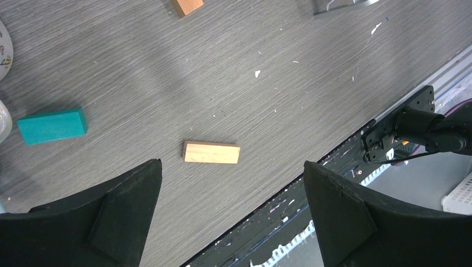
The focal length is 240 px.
> Horizontally in the camera view, the space between the pale orange block @ (205,152) and the teal block @ (46,127) lies on which side of the teal block @ (46,127), left or right?
right
> If the pale orange block @ (205,152) were stacked directly on top of the teal block @ (46,127), which way would the pale orange block @ (205,152) have to shift sideways in the image: right or left?
left
